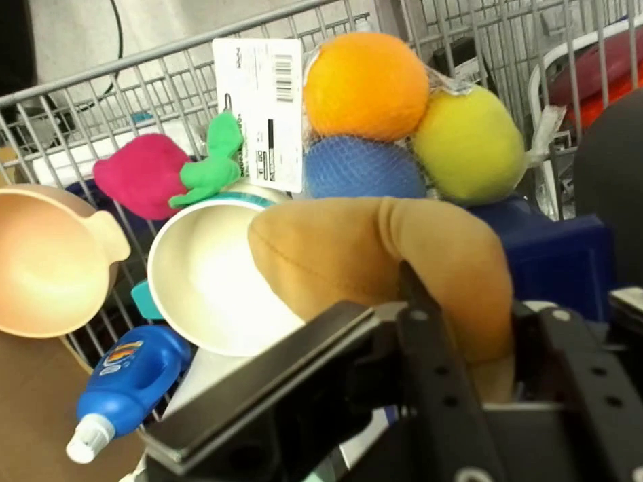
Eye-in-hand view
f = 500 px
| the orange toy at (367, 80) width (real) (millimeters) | 79 |
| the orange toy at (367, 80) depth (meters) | 0.306 |
